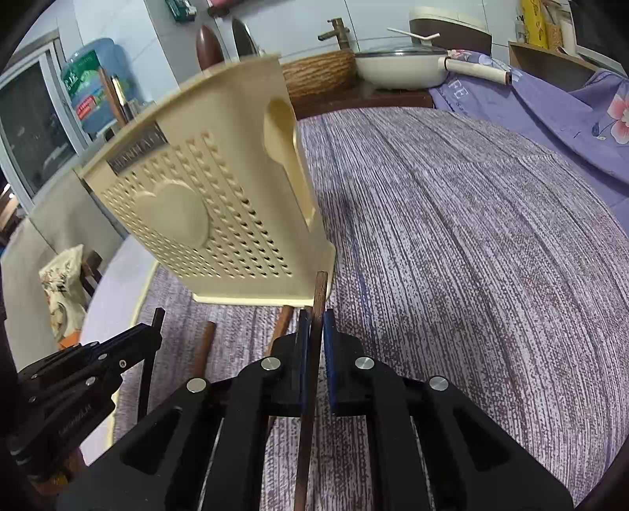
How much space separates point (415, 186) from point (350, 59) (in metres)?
0.640

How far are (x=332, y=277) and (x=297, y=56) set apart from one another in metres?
1.086

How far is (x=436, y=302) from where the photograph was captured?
0.146 meters

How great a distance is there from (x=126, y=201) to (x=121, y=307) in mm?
213

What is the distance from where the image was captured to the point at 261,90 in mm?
83

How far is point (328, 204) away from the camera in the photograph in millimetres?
249

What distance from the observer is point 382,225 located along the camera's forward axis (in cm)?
20.7

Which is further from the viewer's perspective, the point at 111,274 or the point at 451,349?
the point at 111,274

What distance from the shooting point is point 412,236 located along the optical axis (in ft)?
0.622

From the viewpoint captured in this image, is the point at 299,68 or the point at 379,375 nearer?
the point at 379,375

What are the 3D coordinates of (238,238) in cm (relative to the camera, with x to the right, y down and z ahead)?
(-4.2, -0.9, 13.0)

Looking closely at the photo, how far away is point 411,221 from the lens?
0.661ft

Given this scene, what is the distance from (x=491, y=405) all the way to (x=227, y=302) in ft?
0.679

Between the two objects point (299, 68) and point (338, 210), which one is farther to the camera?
point (299, 68)

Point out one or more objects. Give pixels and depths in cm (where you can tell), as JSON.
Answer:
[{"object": "brown chopstick", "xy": [319, 291]}, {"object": "lidded white pan", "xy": [405, 67], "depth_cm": 44.3}, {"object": "floral purple cloth", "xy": [570, 118]}, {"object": "wicker basin", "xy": [319, 75], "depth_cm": 55.8}]

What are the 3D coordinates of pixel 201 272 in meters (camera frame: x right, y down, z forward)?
(-0.085, 0.014, 0.169)

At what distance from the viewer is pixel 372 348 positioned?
140mm

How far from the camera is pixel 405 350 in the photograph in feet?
0.433
